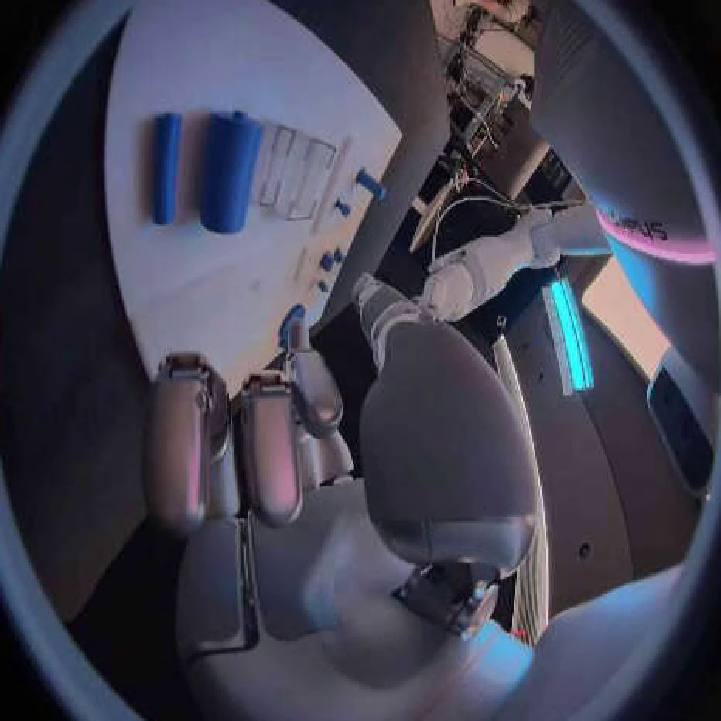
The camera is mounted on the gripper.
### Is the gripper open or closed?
Open, fingers apart

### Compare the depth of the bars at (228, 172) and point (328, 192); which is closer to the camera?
bars at (228, 172)

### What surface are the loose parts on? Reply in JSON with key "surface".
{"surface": "white tabletop"}

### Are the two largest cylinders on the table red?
No, the two largest cylinders on the table are blue.

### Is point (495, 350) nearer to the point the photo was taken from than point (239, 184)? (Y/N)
N

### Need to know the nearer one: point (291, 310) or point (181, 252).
point (181, 252)

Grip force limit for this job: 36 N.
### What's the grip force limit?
36 N

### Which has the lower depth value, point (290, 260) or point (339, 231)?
point (290, 260)

